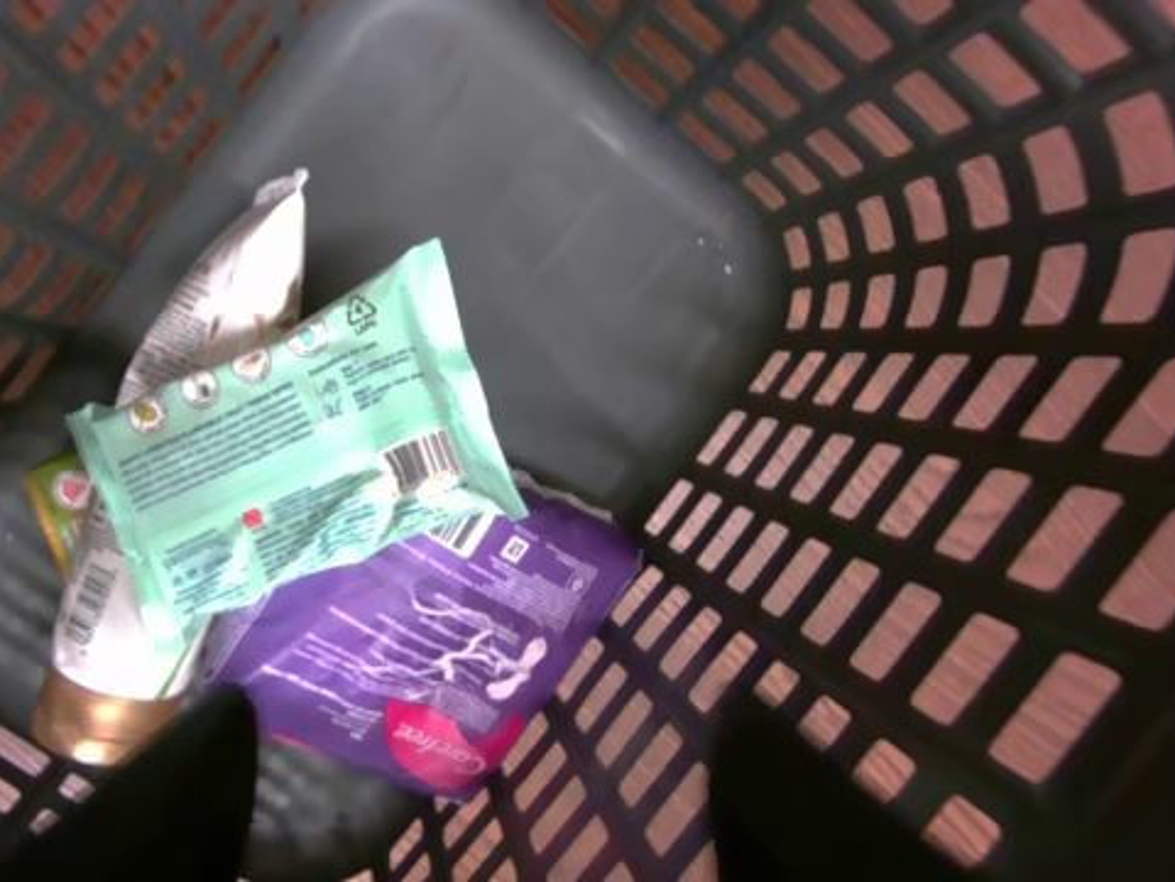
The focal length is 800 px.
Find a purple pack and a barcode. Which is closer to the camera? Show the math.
Purple pack: at (400, 657), depth ≈ 27.6 cm
Barcode: at (422, 456), depth ≈ 23.7 cm
Depths: 23.7 < 27.6
Closer: barcode
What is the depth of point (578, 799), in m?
0.262
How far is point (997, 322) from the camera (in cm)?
22.8
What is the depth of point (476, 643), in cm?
28.4
